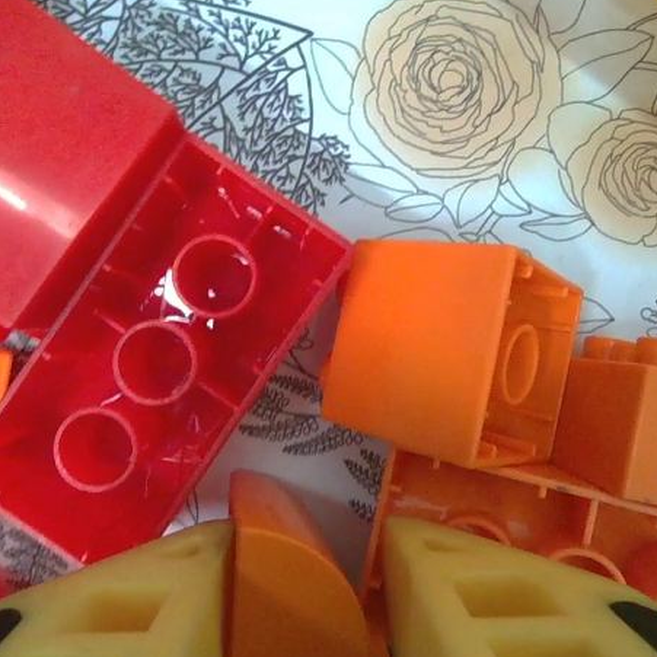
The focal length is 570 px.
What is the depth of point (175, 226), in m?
0.094
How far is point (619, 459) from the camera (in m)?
0.080
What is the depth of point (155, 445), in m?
0.088
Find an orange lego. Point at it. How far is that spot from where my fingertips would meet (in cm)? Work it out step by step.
Where the fingertips would meet: pixel (311, 544), depth ≈ 9.3 cm
Orange lego: pixel (447, 367), depth ≈ 8.2 cm
Ahead = object depth - fingertip depth = 8.2 - 9.3 = -1.1 cm
Right of the fingertips ≈ 2.0 cm
Down from the fingertips ≈ -3.0 cm
Straight-line distance = sqrt(ahead^2 + right^2 + down^2) = sqrt((-1.1)^2 + 2.0^2 + (-3.0)^2) = 3.8 cm
